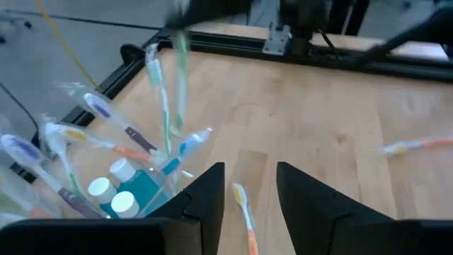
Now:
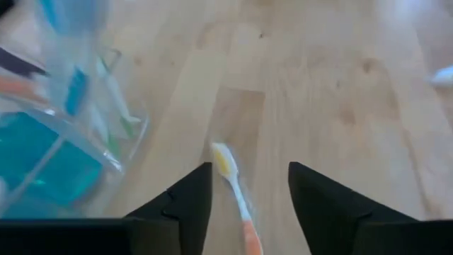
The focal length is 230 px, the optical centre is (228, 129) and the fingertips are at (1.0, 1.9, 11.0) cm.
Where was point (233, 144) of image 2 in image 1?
[245, 185]
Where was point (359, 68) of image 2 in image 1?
[335, 140]
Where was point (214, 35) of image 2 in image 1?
[239, 113]
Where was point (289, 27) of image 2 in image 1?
[289, 109]
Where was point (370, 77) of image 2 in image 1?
[341, 146]
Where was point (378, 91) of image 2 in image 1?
[345, 156]
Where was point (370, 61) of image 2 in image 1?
[343, 135]
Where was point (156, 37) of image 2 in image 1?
[202, 114]
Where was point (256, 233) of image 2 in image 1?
[255, 238]
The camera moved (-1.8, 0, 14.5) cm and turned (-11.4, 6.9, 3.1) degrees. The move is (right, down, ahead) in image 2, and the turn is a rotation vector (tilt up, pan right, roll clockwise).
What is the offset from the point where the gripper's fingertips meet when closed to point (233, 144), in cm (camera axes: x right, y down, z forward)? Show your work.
Match in image 1: (245, 185)
Lens distortion: small
Without the rotation = (245, 185) rotated by (11.4, -6.9, -3.1) degrees = (219, 138)
Parallax in x = 219 − 233 = -14 px
Pixels from centre = 219 − 228 = -9 px
Depth = (focal length × move right − pixels from centre × move ahead) / parallax = (230 × (-1.8) − (-9) × 14.5) / (-14) = (-414 − (-130.5)) / (-14) = -283.5 / (-14) = 20.2 cm
Right of the camera = (x − centre x) × depth / focal length = (233 − 228) × 20.2 / 230 = 0.4 cm
Down from the camera = (y − centre y) × depth / focal length = (144 − 129) × 20.2 / 230 = 1.3 cm
From the fingertips = (right, down, depth) − fingertips = (0.4, 1.3, 20.2) − (1.0, 1.9, 11.0) = (-0.6, -0.6, 9.2) cm
Between the fingers? no
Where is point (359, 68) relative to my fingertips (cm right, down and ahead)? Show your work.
Match in image 1: (335, 140)
Lens distortion: small
Without the rotation = (335, 140) rotated by (11.4, -6.9, -3.1) degrees = (303, 90)
Parallax in x = 303 − 359 = -56 px
Pixels from centre = 303 − 228 = 75 px
Depth = (focal length × move right − pixels from centre × move ahead) / parallax = (230 × (-1.8) − 75 × 14.5) / (-56) = (-414 − 1087.5) / (-56) = -1501.5 / (-56) = 26.8 cm
Right of the camera ≈ 15.5 cm
Down from the camera ≈ -7.2 cm
From the fingertips = (right, down, depth) − fingertips = (15.5, -7.2, 26.8) − (1.0, 1.9, 11.0) = (14.5, -9.1, 15.8) cm
Between the fingers? no
